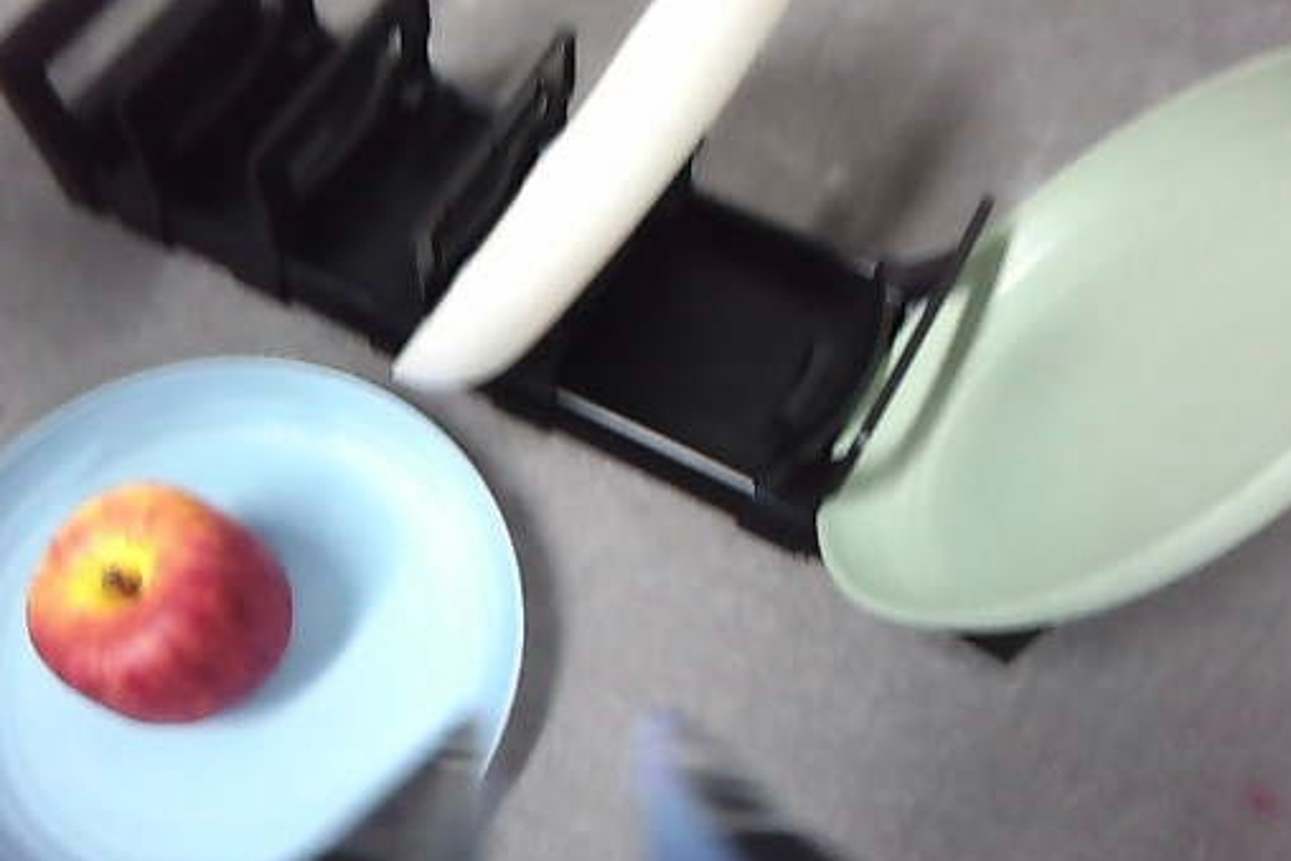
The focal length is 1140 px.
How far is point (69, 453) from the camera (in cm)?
40.1
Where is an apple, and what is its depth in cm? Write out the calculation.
Location: (158, 603)
Edges: (52, 539), (268, 677)
Span in pixels = sqrt((268 - 52)**2 + (677 - 539)**2) = 256 px
Actual span ~ 7.4 cm
Depth = focal length * actual span / span in pixels = 1140 * 7.4 / 256 = 33.0 cm
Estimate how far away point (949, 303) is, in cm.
41.0
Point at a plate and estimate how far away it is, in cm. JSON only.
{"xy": [372, 575], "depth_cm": 39.3}
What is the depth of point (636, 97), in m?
0.254
